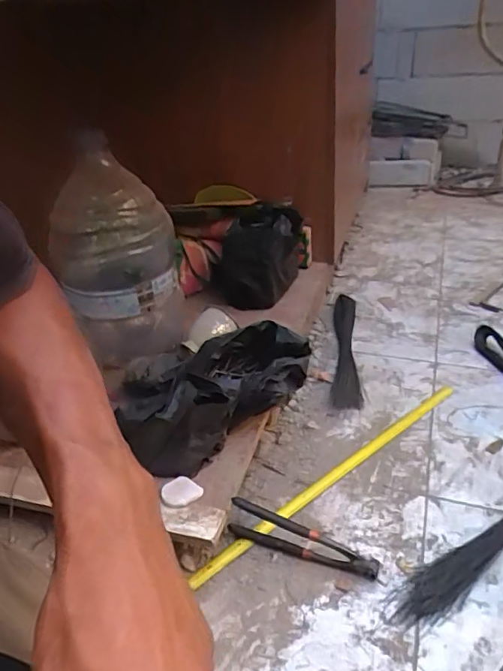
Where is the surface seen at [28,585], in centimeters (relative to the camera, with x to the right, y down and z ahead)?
(-18.0, 20.2, 41.3)

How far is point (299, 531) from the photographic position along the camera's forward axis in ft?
2.45

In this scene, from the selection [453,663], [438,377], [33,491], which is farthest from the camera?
[438,377]

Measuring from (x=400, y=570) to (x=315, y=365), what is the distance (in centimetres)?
52.2

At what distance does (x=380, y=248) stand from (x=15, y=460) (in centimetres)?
132.9

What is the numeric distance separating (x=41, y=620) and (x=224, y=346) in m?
0.73

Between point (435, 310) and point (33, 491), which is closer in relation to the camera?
point (33, 491)

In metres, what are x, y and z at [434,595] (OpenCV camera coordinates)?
(0.247, 0.352, 0.694)

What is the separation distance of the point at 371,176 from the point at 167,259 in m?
1.58

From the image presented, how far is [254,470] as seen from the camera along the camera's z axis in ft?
3.03

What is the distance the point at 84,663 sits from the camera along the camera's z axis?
21.5 cm

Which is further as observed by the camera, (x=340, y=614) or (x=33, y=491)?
(x=33, y=491)

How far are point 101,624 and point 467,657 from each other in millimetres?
603

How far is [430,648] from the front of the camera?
2.142 feet

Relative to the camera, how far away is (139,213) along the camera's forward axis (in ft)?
3.10

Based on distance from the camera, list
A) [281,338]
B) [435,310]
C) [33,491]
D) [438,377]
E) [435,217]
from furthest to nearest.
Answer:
1. [435,217]
2. [435,310]
3. [438,377]
4. [281,338]
5. [33,491]

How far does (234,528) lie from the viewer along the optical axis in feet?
2.63

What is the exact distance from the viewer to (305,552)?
76.9 centimetres

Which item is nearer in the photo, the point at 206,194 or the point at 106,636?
the point at 106,636

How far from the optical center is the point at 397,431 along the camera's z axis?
0.98 m

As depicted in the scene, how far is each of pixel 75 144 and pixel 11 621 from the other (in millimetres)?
733

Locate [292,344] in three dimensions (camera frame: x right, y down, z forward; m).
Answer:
(0.076, 0.017, 0.952)

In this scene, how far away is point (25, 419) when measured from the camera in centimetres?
30.1
